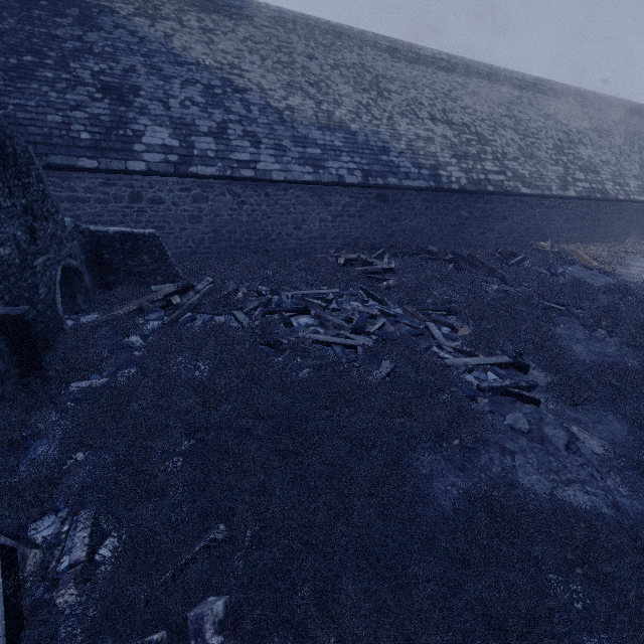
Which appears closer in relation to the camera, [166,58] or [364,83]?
[166,58]

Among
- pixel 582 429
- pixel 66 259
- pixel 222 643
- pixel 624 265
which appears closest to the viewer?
pixel 222 643

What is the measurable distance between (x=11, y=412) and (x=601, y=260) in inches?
869

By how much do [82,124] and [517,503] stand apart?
41.7ft

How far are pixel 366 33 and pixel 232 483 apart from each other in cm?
1970

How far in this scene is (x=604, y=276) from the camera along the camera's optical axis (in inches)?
529

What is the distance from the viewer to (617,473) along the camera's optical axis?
4.38 metres

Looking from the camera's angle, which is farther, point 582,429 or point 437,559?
point 582,429

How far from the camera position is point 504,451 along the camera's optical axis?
455 cm

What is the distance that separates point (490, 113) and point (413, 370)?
692 inches

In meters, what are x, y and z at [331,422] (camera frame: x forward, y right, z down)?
(4.58, 0.14, 1.42)

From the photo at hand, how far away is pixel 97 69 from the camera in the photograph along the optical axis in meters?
9.62

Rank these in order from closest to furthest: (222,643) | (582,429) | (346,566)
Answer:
(222,643)
(346,566)
(582,429)

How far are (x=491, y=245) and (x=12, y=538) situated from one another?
17934 millimetres

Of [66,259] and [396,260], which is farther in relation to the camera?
[396,260]

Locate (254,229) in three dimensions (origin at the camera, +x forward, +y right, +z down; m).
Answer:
(11.06, -2.33, -3.16)

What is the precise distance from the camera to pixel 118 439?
3916mm

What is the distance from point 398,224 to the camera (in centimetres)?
1322

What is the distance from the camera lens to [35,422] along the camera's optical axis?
4051 mm

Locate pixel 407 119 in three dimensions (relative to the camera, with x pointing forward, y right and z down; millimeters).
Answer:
(13875, 3664, -8737)

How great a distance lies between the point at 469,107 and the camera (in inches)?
640

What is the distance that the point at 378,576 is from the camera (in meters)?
2.79

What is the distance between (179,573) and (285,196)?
1046 cm
